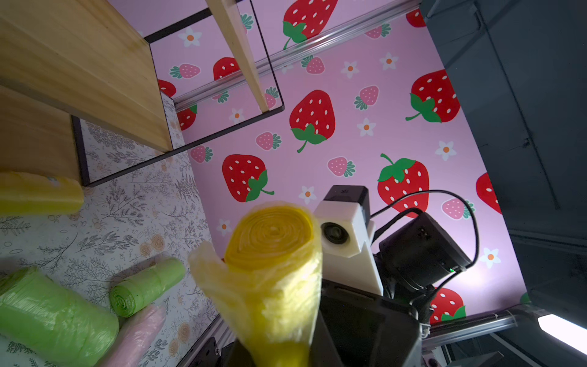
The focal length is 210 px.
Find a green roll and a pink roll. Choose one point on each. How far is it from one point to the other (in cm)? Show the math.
Green roll: at (145, 286), depth ~ 35.4 cm
Pink roll: at (141, 328), depth ~ 32.5 cm
Gap in the image plane ~ 5.2 cm
Depth gap = 35.4 - 32.5 = 2.9 cm
Straight-line distance = sqrt(gap in the image plane**2 + depth gap**2) = sqrt(5.2**2 + 2.9**2) = 6.0 cm
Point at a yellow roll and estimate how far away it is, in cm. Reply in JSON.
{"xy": [267, 303], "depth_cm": 6.7}
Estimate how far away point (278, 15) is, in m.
0.595
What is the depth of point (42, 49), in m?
0.184
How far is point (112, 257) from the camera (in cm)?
35.9
